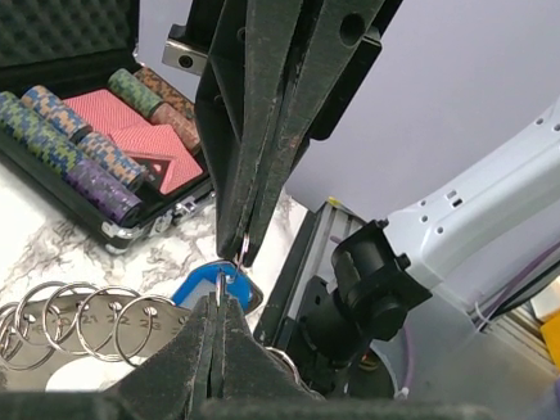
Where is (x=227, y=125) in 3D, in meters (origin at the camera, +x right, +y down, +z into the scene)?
(-0.020, -0.032, 0.192)

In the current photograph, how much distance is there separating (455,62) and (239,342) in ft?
2.114

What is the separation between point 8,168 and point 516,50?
1.948 ft

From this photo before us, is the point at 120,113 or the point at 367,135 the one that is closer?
the point at 120,113

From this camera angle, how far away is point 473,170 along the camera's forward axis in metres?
0.437

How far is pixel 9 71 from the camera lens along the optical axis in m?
0.509

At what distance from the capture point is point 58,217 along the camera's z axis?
0.459 m

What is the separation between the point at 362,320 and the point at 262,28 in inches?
13.87

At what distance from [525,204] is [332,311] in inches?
7.81

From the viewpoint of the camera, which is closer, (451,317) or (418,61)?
(418,61)

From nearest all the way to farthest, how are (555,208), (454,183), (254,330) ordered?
(454,183), (254,330), (555,208)

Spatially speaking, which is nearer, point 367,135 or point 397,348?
point 397,348

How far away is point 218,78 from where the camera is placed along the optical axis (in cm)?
18.3

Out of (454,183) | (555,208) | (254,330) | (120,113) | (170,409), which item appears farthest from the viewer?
(555,208)

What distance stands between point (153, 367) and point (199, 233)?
1.575ft

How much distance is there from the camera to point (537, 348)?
0.845m

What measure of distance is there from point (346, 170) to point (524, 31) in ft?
0.920

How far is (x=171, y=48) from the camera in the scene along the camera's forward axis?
0.670ft

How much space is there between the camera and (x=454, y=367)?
66.2cm

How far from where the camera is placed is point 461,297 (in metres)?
0.800

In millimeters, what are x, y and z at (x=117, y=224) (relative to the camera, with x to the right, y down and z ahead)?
(-148, 13, 449)

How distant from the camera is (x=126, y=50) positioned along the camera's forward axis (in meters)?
0.695

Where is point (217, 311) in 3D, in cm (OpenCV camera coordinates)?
(-1.6, 2.7, 13.0)
